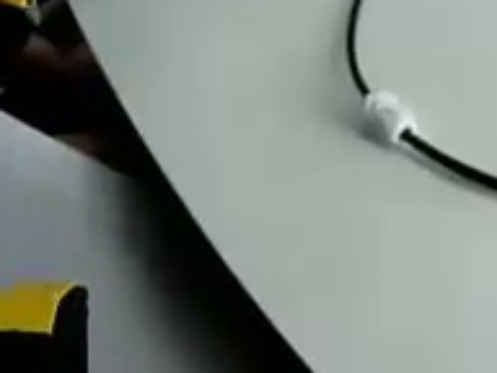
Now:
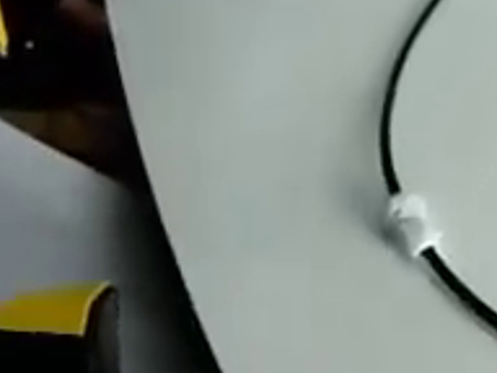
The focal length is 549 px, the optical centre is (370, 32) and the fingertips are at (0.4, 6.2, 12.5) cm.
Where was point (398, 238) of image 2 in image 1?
[378, 131]
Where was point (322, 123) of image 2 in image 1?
[295, 62]
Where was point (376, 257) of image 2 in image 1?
[361, 151]
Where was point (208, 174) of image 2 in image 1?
[199, 123]
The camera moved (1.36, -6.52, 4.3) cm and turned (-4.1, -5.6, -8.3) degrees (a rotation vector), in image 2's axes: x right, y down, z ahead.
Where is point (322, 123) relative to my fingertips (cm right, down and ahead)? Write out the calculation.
In image 1: (295, 62)
Lens distortion: small
Without the rotation = (295, 62) rotated by (4.1, 5.6, 8.3) degrees = (348, 16)
Parallax in y = 16 - 123 = -107 px
Pixels from centre = 16 - 32 = -16 px
Depth = (focal length * move down - pixels from centre * move ahead) / parallax = (549 * (-6.52) - (-16) * 4.3) / (-107) = (-3579.48 - (-68.8)) / (-107) = -3510.68 / (-107) = 32.8 cm
Right of the camera = (x - centre x) * depth / focal length = (322 - 370) * 32.8 / 549 = -2.9 cm
Down from the camera = (y - centre y) * depth / focal length = (123 - 32) * 32.8 / 549 = 5.4 cm
Offset = (right, down, depth) - fingertips = (-2.9, 5.4, 32.8) - (0.4, 6.2, 12.5) = (-3.3, -0.8, 20.3) cm
Would closing now pinch that exact spot? no
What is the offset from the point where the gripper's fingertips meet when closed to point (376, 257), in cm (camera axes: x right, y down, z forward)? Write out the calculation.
In image 1: (361, 151)
Lens distortion: too large to triangulate
Depth ~ 25.1 cm
Right of the camera ~ 0.3 cm
Down from the camera ~ 11.0 cm
Offset = (right, down, depth) - fingertips = (0.3, 11.0, 25.1) - (0.4, 6.2, 12.5) = (-0.1, 4.8, 12.6) cm
Would closing now pinch that exact spot? no
